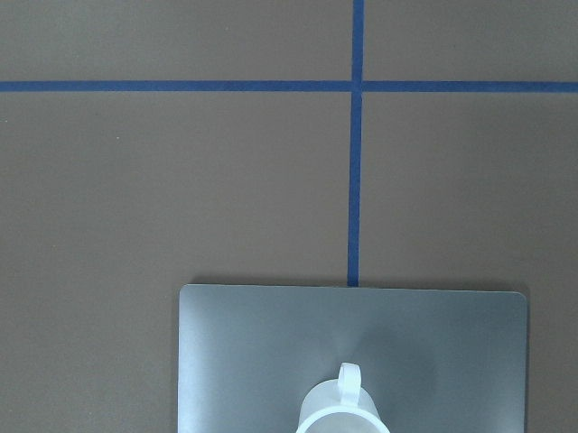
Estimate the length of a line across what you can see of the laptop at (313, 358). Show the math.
Actual span ≈ 30.5 cm
Edge pixels: (178, 358), (526, 358)
Span in the image = 526 − 178 = 348 px
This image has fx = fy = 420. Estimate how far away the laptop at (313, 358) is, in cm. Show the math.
Depth = focal length × actual span ÷ span in the image = 420 × 30.5 ÷ 348 = 36.8 cm
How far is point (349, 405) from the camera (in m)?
0.308
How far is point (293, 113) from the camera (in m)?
0.382
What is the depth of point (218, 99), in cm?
38.6
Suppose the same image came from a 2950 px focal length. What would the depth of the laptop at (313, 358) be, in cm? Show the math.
Depth = focal length × actual span ÷ span in the image = 2950 × 30.5 ÷ 348 = 258.5 cm
